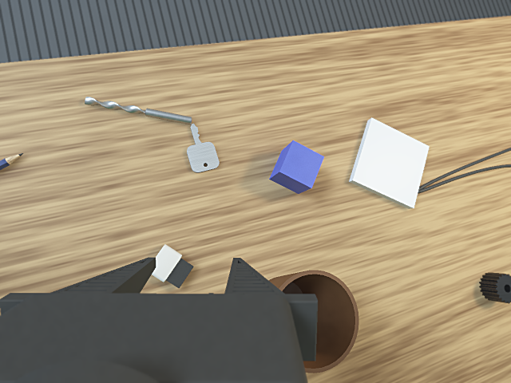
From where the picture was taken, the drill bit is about 0.303 meters away.
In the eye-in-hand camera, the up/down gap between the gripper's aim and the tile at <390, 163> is 0.042 meters up.
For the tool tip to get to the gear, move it 0.291 meters right, 0.087 meters down and 0.163 meters forward.
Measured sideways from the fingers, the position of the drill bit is 0.074 meters left.
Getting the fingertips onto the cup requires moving 0.096 meters right, 0.078 meters down and 0.088 meters forward.
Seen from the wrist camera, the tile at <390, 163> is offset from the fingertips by 0.180 meters right.
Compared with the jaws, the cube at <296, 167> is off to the right.
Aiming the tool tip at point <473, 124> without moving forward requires 0.303 meters right and 0.089 meters up.
